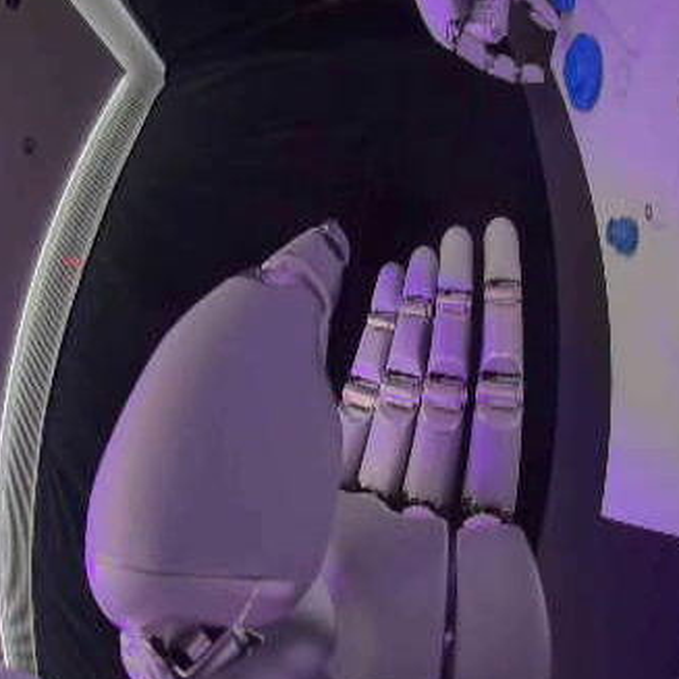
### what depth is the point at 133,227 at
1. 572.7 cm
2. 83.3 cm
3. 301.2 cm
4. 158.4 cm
2

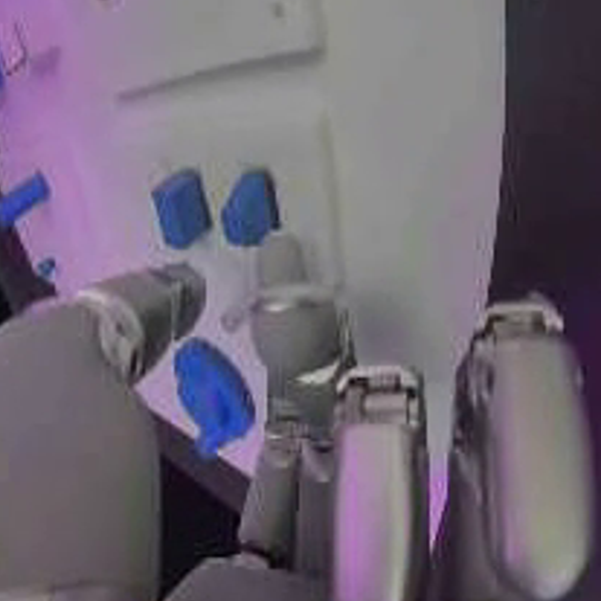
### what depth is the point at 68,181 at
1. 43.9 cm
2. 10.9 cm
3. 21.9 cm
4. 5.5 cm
3

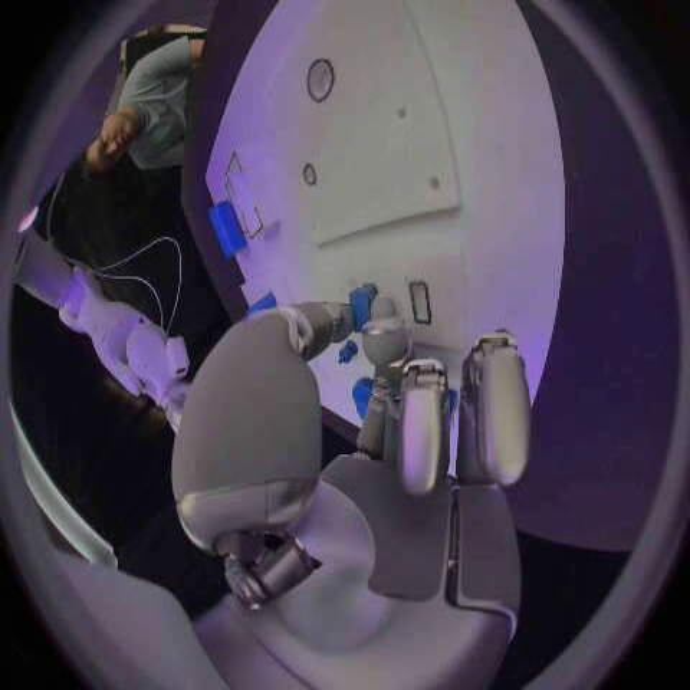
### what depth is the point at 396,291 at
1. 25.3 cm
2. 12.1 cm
2

